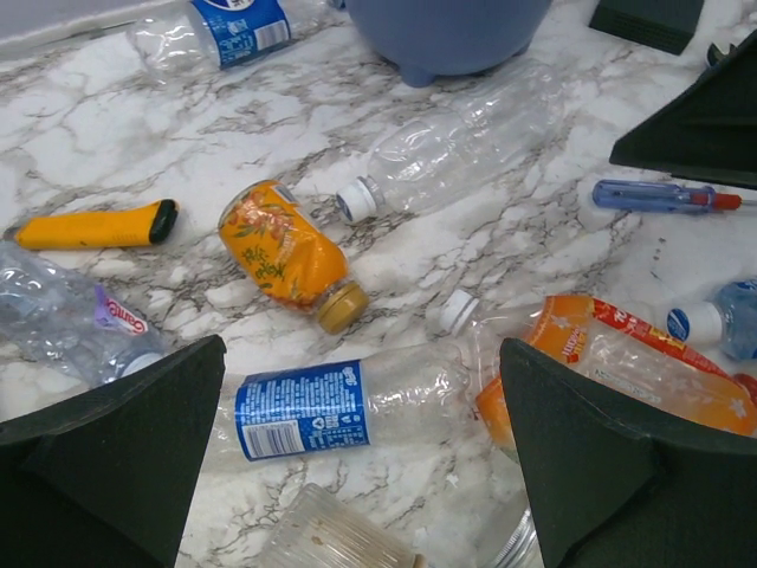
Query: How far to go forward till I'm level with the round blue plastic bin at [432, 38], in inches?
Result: 13.4
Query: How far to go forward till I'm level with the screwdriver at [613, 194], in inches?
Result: 9.1
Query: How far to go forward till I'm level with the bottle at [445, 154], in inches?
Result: 10.6
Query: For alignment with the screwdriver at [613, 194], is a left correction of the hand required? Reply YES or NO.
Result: NO
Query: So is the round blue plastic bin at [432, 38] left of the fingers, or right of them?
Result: right
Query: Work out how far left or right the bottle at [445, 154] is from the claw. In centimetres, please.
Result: 6.2 right
